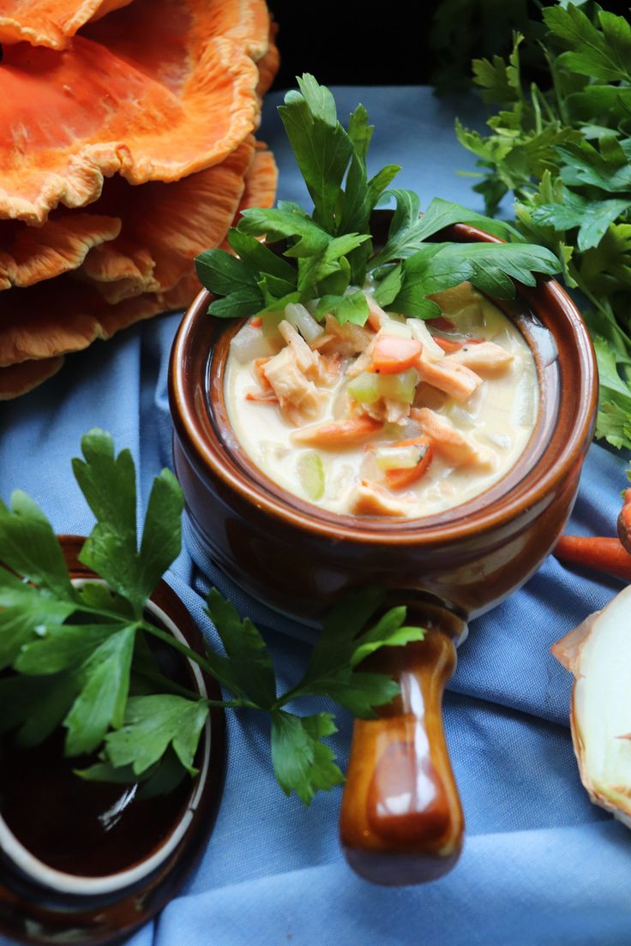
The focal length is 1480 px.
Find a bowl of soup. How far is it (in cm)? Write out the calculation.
Location: (387, 500)
Edge pixels: (382, 212), (396, 879)
Apparent span = √((396 − 382)² + (879 − 212)²) = 667 px
Real span ≈ 18.5 cm
Distance from the camera = focal length × real span ÷ apparent span = 1480 × 18.5 ÷ 667 = 41.0 cm
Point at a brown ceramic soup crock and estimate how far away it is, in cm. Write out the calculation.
Location: (392, 557)
Edge pixels: (382, 212), (396, 879)
Apparent span = √((396 − 382)² + (879 − 212)²) = 667 px
Real span ≈ 17.8 cm
Distance from the camera = focal length × real span ÷ apparent span = 1480 × 17.8 ÷ 667 = 39.5 cm
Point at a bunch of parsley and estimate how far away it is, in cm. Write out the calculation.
Location: (347, 239)
Edge pixels: (239, 222), (557, 262)
Apparent span = √((557 − 239)² + (262 − 222)²) = 321 px
Real span ≈ 9.4 cm
Distance from the camera = focal length × real span ÷ apparent span = 1480 × 9.4 ÷ 321 = 43.3 cm
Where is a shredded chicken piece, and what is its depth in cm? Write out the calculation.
Location: (451, 440)
Edge pixels: (411, 410), (491, 467)
Apparent span = √((491 − 411)² + (467 − 410)²) = 98 px
Real span ≈ 2.7 cm
Distance from the camera = focal length × real span ÷ apparent span = 1480 × 2.7 ÷ 98 = 40.8 cm
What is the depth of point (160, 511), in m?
0.386
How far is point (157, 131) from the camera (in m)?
0.494
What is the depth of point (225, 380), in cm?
43.1
